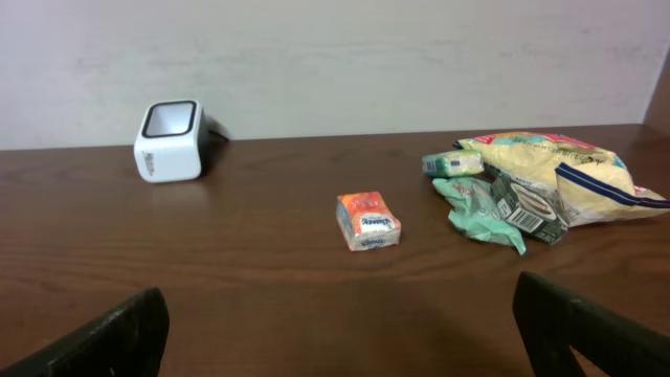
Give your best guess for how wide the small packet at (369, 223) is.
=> I'd say 6.1 cm.
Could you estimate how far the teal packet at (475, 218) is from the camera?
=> The depth is 36.2 cm.
